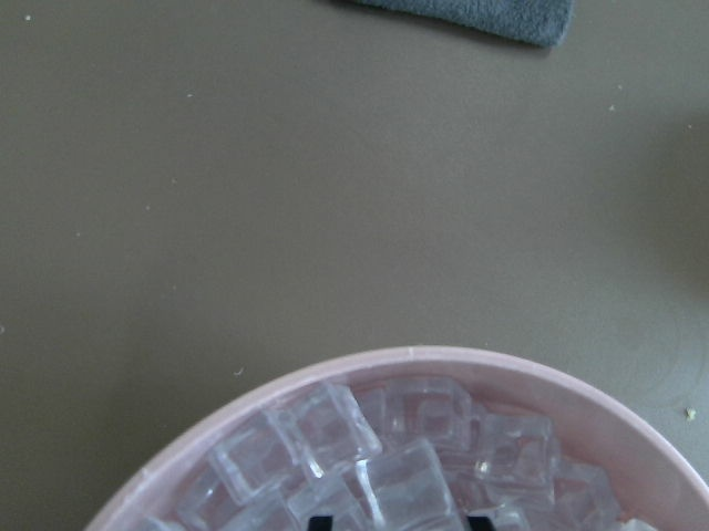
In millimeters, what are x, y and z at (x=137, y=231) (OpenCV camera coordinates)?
(-93, -14, 219)

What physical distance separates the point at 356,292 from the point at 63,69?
0.527 ft

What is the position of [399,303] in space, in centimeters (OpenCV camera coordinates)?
(2.0, 1.8, 23.4)

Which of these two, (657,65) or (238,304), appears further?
(657,65)

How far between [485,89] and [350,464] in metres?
0.190

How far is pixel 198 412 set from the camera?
214 mm

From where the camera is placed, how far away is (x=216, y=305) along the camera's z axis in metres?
0.220

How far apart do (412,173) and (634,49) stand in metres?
0.145

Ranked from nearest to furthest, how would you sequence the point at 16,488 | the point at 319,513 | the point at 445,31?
1. the point at 319,513
2. the point at 16,488
3. the point at 445,31

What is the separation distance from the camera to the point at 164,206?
22.2cm

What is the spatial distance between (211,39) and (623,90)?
0.689 feet

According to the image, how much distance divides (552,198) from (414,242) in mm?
75

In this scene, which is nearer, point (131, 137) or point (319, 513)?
point (319, 513)

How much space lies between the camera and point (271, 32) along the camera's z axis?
240 millimetres

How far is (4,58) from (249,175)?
0.114 meters

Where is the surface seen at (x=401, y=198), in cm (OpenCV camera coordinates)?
(2.2, -3.1, 24.1)

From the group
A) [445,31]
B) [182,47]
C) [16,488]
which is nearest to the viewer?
[16,488]

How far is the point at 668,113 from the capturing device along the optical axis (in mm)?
272

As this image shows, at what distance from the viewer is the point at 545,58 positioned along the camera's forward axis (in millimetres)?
263

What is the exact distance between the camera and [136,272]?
0.711 ft

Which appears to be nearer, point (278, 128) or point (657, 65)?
point (278, 128)

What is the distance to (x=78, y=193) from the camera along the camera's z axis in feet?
0.710

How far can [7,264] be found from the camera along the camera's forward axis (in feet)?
0.684
